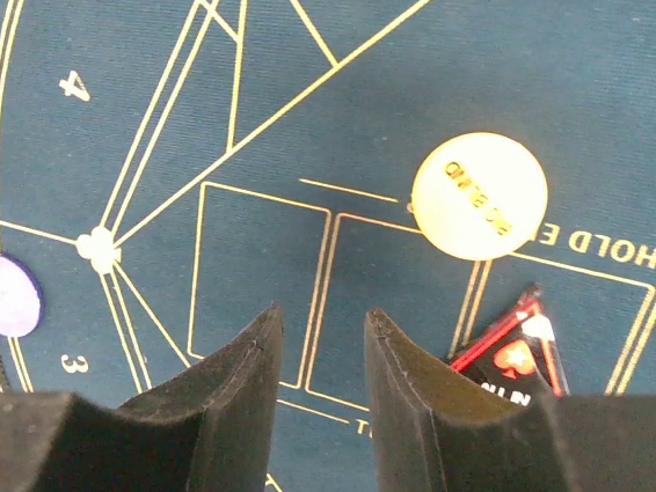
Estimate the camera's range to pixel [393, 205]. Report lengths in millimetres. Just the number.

184

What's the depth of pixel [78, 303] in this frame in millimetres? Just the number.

239

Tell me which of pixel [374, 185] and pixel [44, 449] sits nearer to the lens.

pixel [44, 449]

